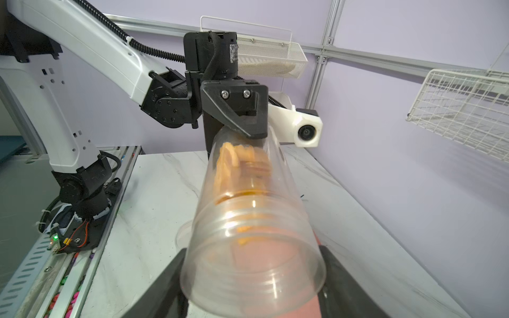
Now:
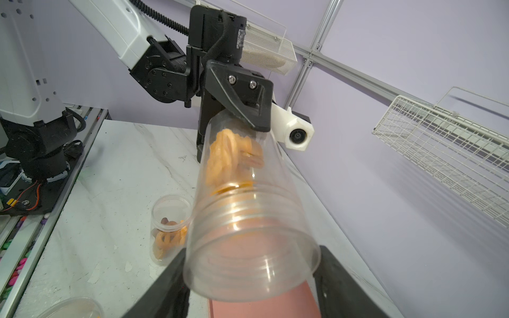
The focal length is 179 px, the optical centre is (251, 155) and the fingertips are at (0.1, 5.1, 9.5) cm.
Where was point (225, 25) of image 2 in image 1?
[215, 44]
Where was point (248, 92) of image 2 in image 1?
[243, 102]
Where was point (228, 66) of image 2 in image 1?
[221, 83]
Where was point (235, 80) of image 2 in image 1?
[228, 94]
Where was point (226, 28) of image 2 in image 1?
[216, 46]
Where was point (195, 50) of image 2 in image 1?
[193, 74]
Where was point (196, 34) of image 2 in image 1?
[192, 59]
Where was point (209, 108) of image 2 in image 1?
[211, 125]
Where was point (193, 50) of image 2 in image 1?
[191, 74]
